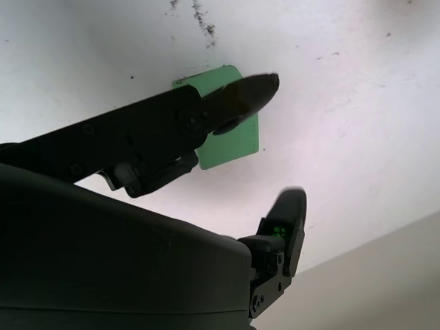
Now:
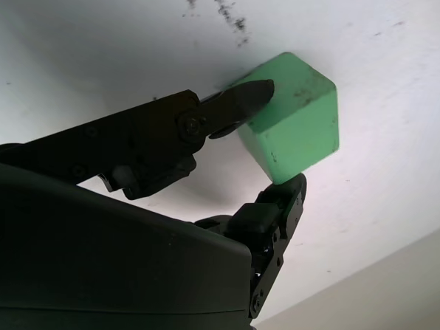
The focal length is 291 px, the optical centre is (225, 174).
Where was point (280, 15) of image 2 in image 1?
[242, 28]
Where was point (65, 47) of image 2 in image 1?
[62, 20]
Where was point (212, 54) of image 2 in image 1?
[185, 49]
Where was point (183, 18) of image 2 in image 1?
[165, 16]
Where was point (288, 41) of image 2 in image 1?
[247, 50]
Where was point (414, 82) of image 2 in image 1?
[348, 103]
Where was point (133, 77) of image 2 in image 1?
[116, 56]
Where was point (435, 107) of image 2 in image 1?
[364, 128]
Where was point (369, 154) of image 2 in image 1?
[310, 160]
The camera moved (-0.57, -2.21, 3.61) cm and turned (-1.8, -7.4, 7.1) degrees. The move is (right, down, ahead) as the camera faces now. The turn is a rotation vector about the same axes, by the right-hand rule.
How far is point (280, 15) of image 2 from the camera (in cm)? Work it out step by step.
In image 1: (242, 28)
Lens distortion: small
Corrected for the turn = (242, 28) rotated by (1.8, 7.4, -7.1) degrees = (261, 11)
Shift in x = 261 - 280 = -19 px
Pixels from centre = 261 - 225 = 36 px
Depth = (focal length · move right - pixels from centre · move ahead) / shift = (291 · (-0.57) - 36 · 3.61) / (-19) = (-165.87 - 129.96) / (-19) = -295.83 / (-19) = 15.6 cm
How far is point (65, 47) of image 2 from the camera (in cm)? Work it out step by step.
In image 1: (62, 20)
Lens distortion: small
Corrected for the turn = (62, 20) rotated by (1.8, 7.4, -7.1) degrees = (89, 37)
Shift in x = 89 - 65 = 24 px
Pixels from centre = 89 - 225 = -136 px
Depth = (focal length · move right - pixels from centre · move ahead) / shift = (291 · (-0.57) - (-136) · 3.61) / 24 = (-165.87 - (-490.96)) / 24 = 325.09 / 24 = 13.5 cm
